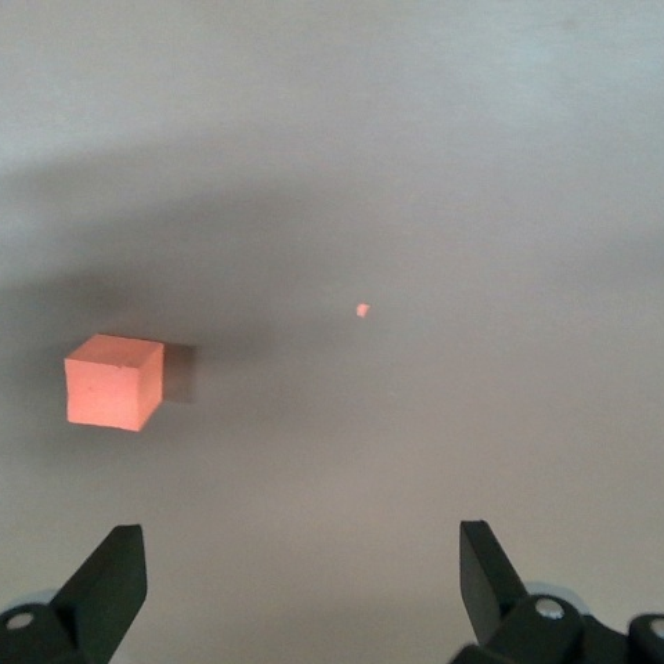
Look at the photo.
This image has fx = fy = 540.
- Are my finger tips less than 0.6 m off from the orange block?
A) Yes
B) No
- A) Yes
